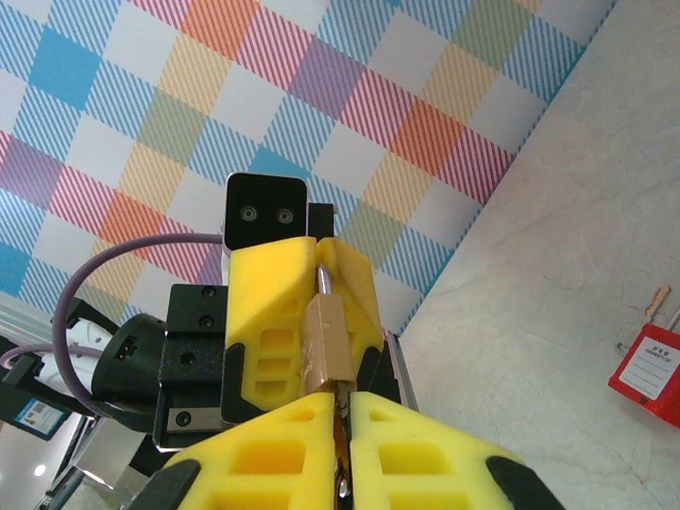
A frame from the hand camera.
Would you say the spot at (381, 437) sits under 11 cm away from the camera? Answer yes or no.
yes
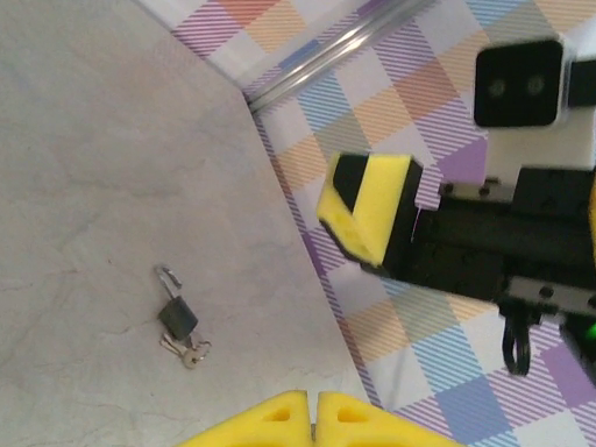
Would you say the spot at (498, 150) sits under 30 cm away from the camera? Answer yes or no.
yes
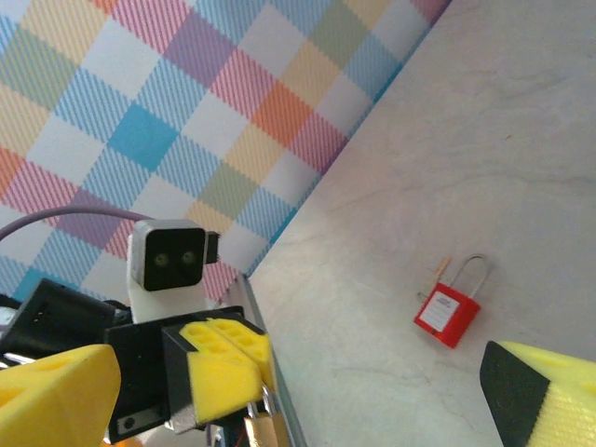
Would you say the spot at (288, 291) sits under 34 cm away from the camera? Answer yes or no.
no
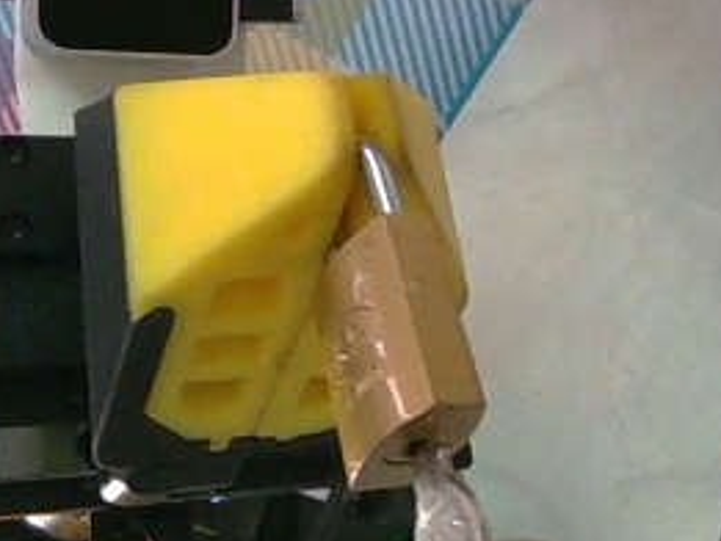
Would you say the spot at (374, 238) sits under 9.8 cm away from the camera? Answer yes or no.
no
